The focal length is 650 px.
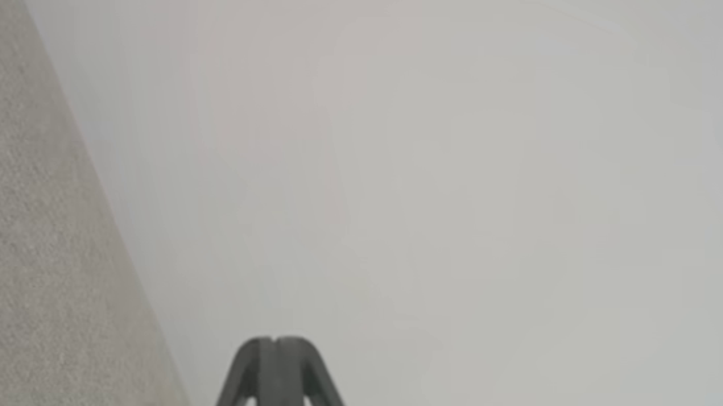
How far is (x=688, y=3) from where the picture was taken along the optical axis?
0.513 meters

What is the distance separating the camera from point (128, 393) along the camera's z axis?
1.215 ft

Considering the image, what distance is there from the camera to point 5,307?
0.251m

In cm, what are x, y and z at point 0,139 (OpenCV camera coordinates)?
(-16.7, -3.0, 28.1)

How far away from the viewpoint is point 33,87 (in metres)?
0.334

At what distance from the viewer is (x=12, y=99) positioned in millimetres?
306

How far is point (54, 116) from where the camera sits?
1.164 ft

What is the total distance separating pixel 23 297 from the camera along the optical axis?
269mm

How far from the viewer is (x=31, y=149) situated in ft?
1.016

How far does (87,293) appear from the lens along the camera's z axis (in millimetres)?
340
